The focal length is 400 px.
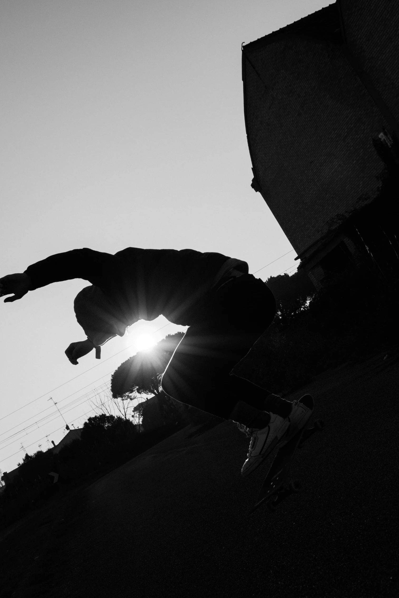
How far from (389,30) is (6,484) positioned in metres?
38.2

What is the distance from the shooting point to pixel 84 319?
2582mm

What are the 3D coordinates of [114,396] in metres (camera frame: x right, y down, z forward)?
(-7.99, 9.19, 37.49)

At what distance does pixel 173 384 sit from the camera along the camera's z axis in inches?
99.2

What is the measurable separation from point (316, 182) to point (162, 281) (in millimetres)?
19317

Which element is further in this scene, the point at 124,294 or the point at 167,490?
the point at 167,490

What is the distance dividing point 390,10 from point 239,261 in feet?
56.4

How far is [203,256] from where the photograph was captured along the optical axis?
2550 mm

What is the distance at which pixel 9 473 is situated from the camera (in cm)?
7094

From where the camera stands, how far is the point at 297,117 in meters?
19.4

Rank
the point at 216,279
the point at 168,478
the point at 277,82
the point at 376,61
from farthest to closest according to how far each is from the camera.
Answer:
the point at 277,82
the point at 376,61
the point at 168,478
the point at 216,279

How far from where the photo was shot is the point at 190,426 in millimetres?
15376

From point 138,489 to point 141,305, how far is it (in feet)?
16.1

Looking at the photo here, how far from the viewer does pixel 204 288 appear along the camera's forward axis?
2.45 m

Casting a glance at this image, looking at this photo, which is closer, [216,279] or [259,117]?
[216,279]

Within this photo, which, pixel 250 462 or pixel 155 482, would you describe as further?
pixel 155 482

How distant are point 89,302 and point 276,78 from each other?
67.2 ft

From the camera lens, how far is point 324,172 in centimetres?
1937

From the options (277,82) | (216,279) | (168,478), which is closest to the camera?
(216,279)

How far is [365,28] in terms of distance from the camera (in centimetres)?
1600

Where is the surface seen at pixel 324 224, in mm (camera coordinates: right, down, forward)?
(6302, -3770, 20078)

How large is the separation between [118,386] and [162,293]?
37551mm

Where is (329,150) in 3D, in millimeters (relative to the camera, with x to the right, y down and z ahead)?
(6139, -7021, 18836)
